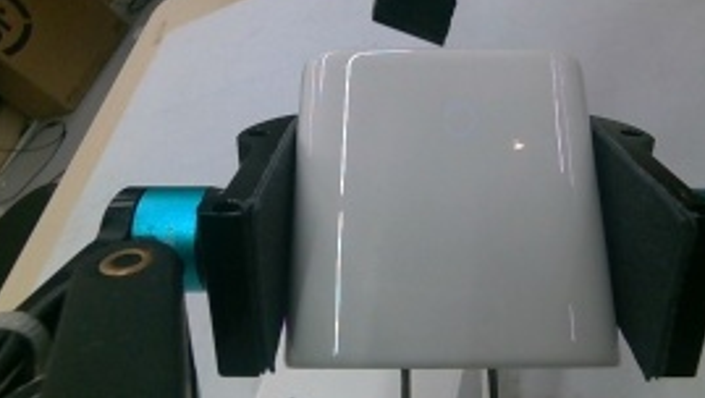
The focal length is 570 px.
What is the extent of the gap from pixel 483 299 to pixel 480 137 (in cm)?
2.2

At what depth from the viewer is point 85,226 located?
44.7 centimetres

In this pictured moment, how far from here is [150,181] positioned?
43.4 cm

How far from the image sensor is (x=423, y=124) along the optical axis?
8.0 centimetres

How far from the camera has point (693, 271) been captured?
0.060 m

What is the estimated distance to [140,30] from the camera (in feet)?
8.398

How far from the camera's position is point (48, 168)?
2.212 meters

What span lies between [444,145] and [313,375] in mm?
171

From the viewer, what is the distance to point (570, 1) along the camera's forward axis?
0.303 meters

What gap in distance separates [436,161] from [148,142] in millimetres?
430

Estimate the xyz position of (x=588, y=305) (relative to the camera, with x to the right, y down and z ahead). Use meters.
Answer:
(0.031, 0.014, 0.074)

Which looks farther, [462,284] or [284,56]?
[284,56]

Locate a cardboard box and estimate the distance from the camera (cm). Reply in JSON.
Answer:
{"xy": [1, 24], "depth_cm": 223.5}

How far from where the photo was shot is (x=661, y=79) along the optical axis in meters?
0.247

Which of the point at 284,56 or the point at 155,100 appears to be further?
the point at 155,100

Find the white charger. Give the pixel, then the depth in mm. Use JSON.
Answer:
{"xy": [444, 208], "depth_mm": 76}

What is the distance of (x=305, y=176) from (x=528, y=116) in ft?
0.108

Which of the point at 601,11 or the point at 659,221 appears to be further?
the point at 601,11

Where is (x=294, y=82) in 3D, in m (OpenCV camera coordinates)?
(-0.040, -0.083, 0.403)
